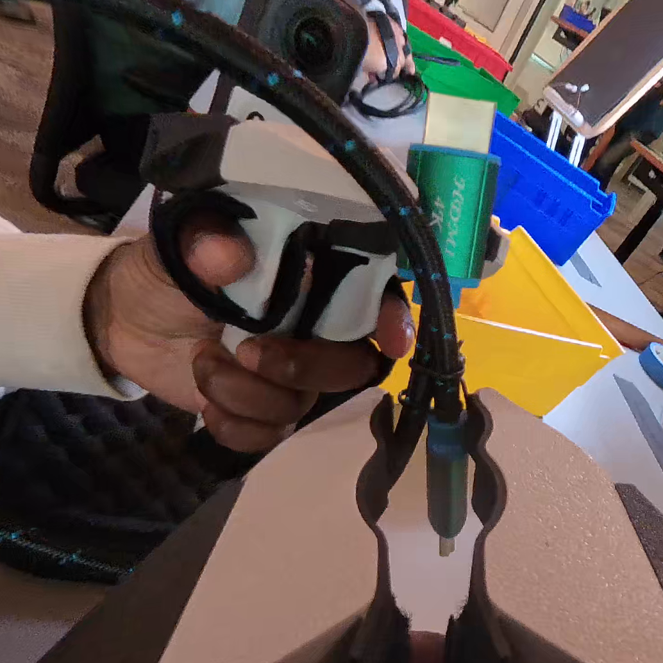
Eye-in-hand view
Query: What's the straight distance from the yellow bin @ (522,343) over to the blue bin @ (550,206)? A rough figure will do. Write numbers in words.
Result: Forty-six centimetres.
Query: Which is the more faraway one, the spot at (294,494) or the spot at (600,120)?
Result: The spot at (600,120).
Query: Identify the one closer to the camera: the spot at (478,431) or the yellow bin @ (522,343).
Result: The spot at (478,431).
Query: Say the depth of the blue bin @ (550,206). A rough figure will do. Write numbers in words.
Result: Seventy-six centimetres.
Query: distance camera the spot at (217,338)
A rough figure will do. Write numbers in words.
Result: Twenty-two centimetres.
